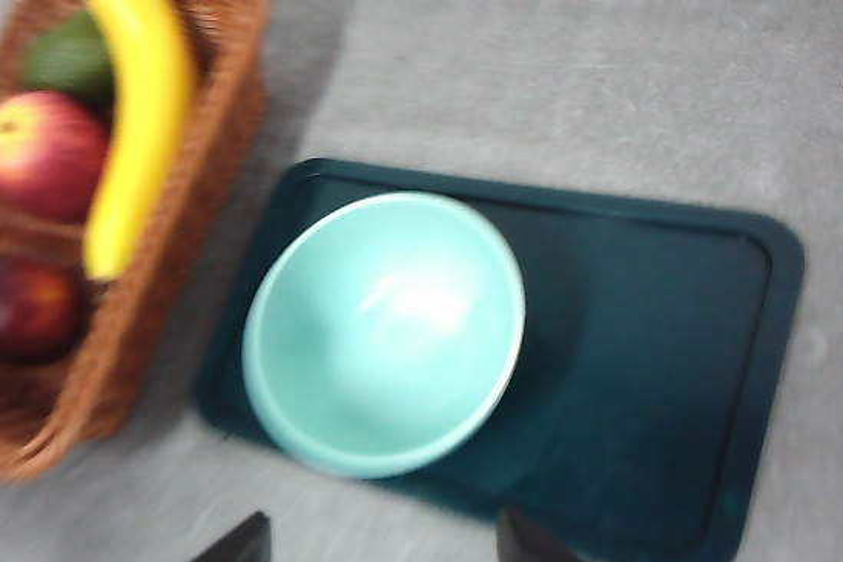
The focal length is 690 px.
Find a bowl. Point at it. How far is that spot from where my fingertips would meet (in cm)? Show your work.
Where the fingertips would meet: at (386, 532), depth ≈ 12.3 cm
Bowl: at (386, 330), depth ≈ 34.3 cm
Ahead = object depth − fingertip depth = 34.3 − 12.3 = 22.0 cm
Right of the fingertips ≈ 0.2 cm
Down from the fingertips ≈ -4.7 cm
Total distance = √(ahead² + right² + down²) = √(22.0² + 0.2² + (-4.7)²) = 22.5 cm
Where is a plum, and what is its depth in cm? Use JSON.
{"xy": [16, 307], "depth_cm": 35.6}
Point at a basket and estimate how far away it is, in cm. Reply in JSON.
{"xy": [108, 378], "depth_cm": 33.4}
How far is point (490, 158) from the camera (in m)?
0.362
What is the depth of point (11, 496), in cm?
39.5
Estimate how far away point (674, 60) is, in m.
0.345
